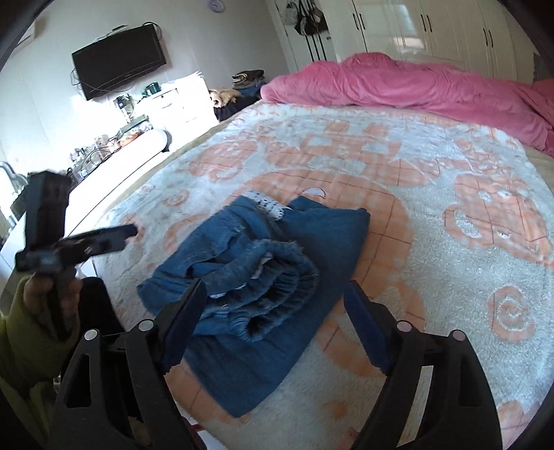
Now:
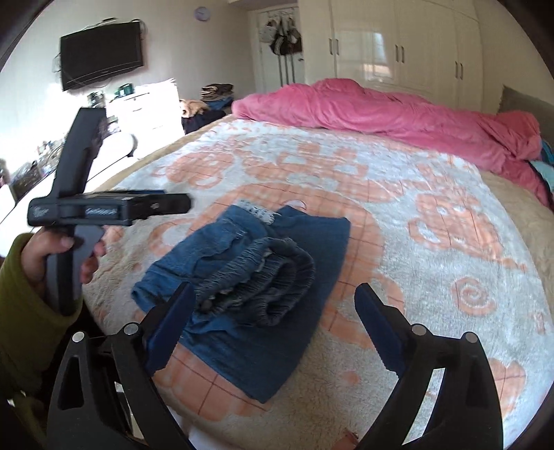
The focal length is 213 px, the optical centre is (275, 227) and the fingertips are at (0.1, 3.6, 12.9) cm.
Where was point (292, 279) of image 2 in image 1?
[291, 288]
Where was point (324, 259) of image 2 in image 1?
[335, 262]
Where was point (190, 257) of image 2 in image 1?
[183, 262]
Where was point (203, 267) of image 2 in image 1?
[199, 270]
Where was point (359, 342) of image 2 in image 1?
[356, 367]
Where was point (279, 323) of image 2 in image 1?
[262, 340]
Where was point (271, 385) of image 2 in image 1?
[245, 403]
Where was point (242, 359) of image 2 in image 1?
[221, 371]
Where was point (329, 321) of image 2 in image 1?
[327, 339]
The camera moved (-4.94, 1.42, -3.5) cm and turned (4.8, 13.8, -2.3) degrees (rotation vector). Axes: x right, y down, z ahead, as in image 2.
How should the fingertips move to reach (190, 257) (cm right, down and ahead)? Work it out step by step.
In image 1: (183, 262)
Lens distortion: small
Without the rotation = (183, 262) rotated by (-4.8, -13.8, 2.3) degrees = (109, 282)
Shift in x = 109 - 190 = -81 px
Pixels from centre = 109 - 275 = -166 px
Depth = (focal length · move right - pixels from centre · move ahead) / shift = (213 · (-4.94) - (-166) · (-3.5)) / (-81) = (-1052.22 - 581) / (-81) = -1633.22 / (-81) = 20.2 cm
Right of the camera ≈ -8.6 cm
Down from the camera ≈ 3.0 cm
Offset = (right, down, depth) - fingertips = (-8.6, 3.0, 20.2) - (0.1, 3.6, 12.9) = (-8.7, -0.6, 7.3) cm
Between the fingers? no
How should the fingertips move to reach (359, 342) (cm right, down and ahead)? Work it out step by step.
In image 1: (356, 367)
Lens distortion: noticeable, but triangulation still works here
Without the rotation = (356, 367) rotated by (-4.8, -13.8, 2.3) degrees = (298, 387)
Shift in x = 298 - 359 = -61 px
Pixels from centre = 298 - 275 = 23 px
Depth = (focal length · move right - pixels from centre · move ahead) / shift = (213 · (-4.94) - 23 · (-3.5)) / (-61) = (-1052.22 - (-80.5)) / (-61) = -971.72 / (-61) = 15.9 cm
Right of the camera ≈ 7.5 cm
Down from the camera ≈ 10.2 cm
Offset = (right, down, depth) - fingertips = (7.5, 10.2, 15.9) - (0.1, 3.6, 12.9) = (7.4, 6.6, 3.0) cm
Between the fingers? no
